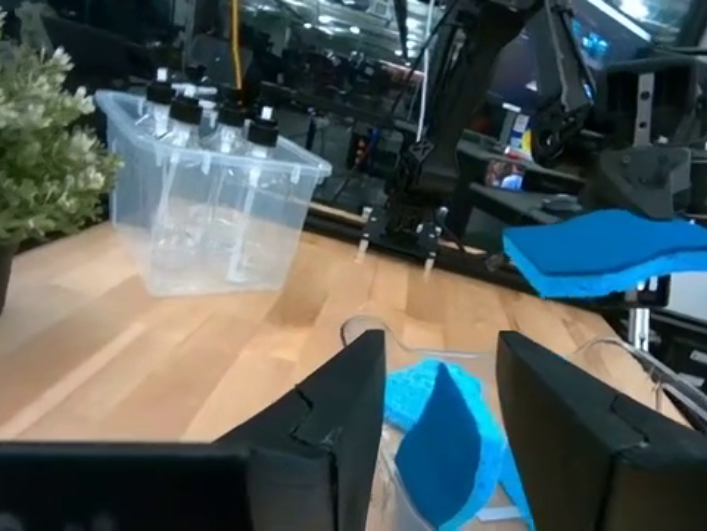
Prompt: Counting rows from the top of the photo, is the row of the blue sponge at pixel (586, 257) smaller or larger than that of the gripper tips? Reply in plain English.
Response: The row number is smaller for the blue sponge at pixel (586, 257).

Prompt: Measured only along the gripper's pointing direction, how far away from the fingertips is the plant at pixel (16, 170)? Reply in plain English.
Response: For the fingertips to be even with the plant at pixel (16, 170), the arm must advance 200 mm.

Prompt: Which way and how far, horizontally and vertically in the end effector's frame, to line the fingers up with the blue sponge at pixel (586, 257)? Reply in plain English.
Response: The in-plane displacement from the gripper axis to the blue sponge at pixel (586, 257) amounts to 88 mm right and 22 mm down.

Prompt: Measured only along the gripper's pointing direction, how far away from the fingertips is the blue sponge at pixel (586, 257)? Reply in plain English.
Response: For the fingertips to be even with the blue sponge at pixel (586, 257), the arm must advance 139 mm.

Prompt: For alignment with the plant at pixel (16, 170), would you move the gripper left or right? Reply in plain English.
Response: To center on the plant at pixel (16, 170), the arm must translate left.

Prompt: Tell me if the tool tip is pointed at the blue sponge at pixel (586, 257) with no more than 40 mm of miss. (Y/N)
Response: N

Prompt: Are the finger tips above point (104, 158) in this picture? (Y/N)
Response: N.

